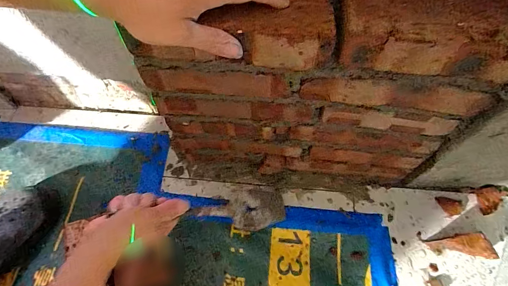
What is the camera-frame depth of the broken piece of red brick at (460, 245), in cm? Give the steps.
Opposite edges: (421, 240), (494, 248)
Actual size parallel to the image plane ~ 11.7 cm
Apparent size = sqrt((494 - 421)**2 + (248 - 240)**2) = 73 px
Focal length ~ 290 px
Depth = focal length * actual size / apparent size = 290 * 11.7 / 73 = 46.5 cm
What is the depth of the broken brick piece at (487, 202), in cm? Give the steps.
Opposite edges: (488, 186), (488, 215)
Actual size parallel to the image plane ~ 5.1 cm
Apparent size = 215 - 186 = 29 px
Depth = focal length * actual size / apparent size = 290 * 5.1 / 29 = 51.0 cm
